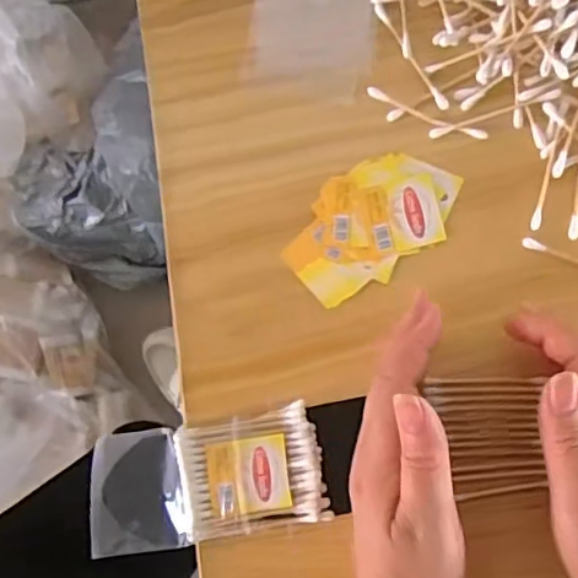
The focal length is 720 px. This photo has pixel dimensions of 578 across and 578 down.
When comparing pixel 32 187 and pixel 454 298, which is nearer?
pixel 454 298

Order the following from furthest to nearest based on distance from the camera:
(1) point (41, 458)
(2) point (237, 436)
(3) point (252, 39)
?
1. (1) point (41, 458)
2. (3) point (252, 39)
3. (2) point (237, 436)

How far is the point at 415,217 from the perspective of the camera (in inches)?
15.83

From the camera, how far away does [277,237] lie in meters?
0.43

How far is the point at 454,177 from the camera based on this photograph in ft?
1.33

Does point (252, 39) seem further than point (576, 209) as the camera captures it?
Yes

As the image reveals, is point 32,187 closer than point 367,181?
No

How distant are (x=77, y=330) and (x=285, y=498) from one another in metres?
0.60

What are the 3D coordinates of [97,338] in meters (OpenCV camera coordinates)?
(-0.240, 0.065, 0.927)

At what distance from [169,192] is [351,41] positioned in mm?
135

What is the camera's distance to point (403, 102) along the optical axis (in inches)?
16.45

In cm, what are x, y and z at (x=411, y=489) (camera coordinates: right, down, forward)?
(5.2, 8.5, 29.2)

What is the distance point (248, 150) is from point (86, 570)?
0.31 m

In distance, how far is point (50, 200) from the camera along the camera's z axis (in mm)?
910

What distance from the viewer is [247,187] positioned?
43.2 cm

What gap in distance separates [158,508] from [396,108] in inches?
10.20

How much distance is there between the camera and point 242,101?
438mm

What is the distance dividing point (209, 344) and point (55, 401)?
0.50 m

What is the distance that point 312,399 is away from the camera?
1.274 ft

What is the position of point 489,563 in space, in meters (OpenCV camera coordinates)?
(0.108, 0.149, 0.365)

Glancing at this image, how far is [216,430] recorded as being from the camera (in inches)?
15.19

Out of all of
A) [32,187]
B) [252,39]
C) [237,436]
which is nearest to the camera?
[237,436]

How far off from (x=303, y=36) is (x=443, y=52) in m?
0.08
